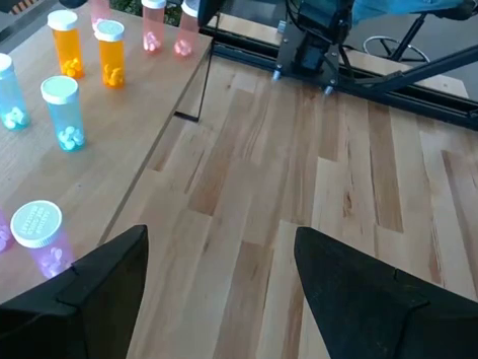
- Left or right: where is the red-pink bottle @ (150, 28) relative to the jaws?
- Left.
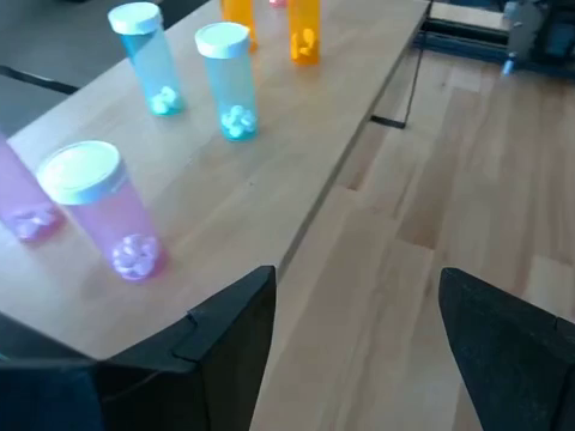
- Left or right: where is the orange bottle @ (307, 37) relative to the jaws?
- Left.
